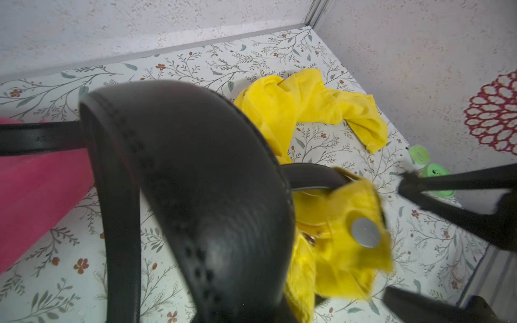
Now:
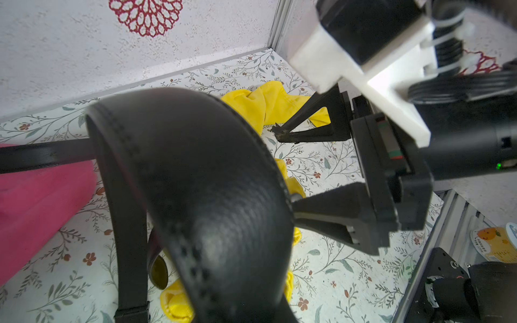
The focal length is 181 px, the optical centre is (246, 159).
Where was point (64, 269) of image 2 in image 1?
[52, 275]
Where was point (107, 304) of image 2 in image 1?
[98, 322]
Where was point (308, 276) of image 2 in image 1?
[329, 314]
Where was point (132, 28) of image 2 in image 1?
out of view
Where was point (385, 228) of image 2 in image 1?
moved
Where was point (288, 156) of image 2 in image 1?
[318, 164]
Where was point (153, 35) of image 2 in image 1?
out of view
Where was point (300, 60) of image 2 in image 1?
moved
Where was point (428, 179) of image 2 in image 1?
moved
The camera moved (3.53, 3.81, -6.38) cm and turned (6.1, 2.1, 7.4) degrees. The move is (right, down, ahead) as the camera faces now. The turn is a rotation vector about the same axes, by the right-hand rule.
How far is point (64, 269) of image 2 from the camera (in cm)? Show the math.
In image 1: (52, 275)
Lens distortion: small, but non-square pixels can throw off triangulation
Depth ≈ 26.2 cm
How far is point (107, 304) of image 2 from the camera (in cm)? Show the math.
In image 1: (98, 322)
Lens distortion: small, but non-square pixels can throw off triangulation
Depth ≈ 25.3 cm
